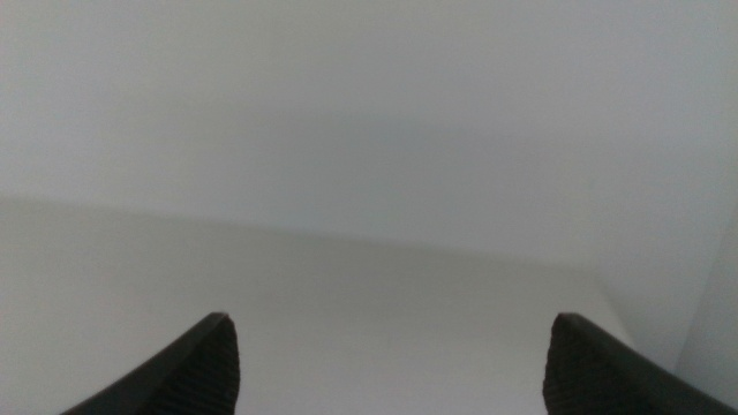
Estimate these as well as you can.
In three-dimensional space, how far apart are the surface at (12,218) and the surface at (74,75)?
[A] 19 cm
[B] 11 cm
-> A
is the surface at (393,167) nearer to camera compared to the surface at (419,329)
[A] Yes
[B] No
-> B
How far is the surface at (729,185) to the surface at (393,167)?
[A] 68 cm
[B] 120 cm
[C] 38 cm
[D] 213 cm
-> C
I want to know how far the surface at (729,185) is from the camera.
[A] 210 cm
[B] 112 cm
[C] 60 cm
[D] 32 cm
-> C
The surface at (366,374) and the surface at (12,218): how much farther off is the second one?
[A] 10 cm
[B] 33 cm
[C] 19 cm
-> C
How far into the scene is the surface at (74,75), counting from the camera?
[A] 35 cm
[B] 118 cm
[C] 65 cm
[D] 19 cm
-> C
